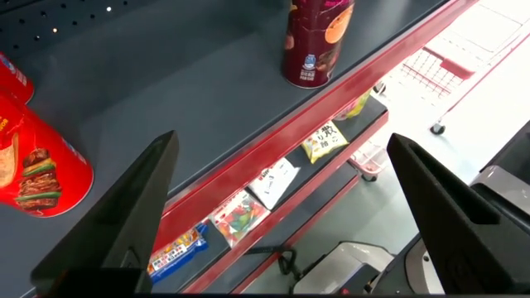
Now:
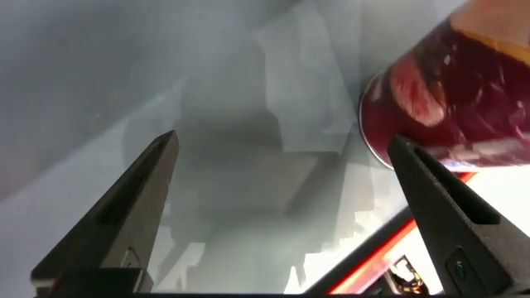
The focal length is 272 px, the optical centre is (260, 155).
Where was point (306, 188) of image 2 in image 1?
[265, 88]
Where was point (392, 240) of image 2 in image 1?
[308, 107]
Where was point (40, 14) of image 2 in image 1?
[146, 37]
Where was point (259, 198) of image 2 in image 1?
[243, 93]
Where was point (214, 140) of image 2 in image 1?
[221, 74]
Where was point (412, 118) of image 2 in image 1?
[297, 41]
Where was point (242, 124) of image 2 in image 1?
[234, 68]
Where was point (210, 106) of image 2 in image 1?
[220, 63]
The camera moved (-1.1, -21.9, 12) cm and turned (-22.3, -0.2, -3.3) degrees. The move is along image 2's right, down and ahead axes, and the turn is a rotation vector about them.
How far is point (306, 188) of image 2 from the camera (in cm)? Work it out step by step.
Match in image 1: (265, 88)
Lens distortion: small
With the camera's turn undone = (265, 88) rotated by (22.3, 0.2, 3.3) degrees = (275, -43)
Shift in y = -43 - 188 = -231 px
Pixels from centre = -43 - 155 = -198 px
Depth = (focal length * move down - pixels from centre * move ahead) / shift = (272 * (-21.9) - (-198) * 12) / (-231) = (-5956.8 - (-2376)) / (-231) = -3580.8 / (-231) = 15.5 cm
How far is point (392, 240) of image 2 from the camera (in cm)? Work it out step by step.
Match in image 1: (308, 107)
Lens distortion: small
With the camera's turn undone = (308, 107) rotated by (22.3, 0.2, 3.3) degrees = (323, -13)
Shift in y = -13 - 240 = -253 px
Pixels from centre = -13 - 155 = -168 px
Depth = (focal length * move down - pixels from centre * move ahead) / shift = (272 * (-21.9) - (-168) * 12) / (-253) = (-5956.8 - (-2016)) / (-253) = -3940.8 / (-253) = 15.6 cm
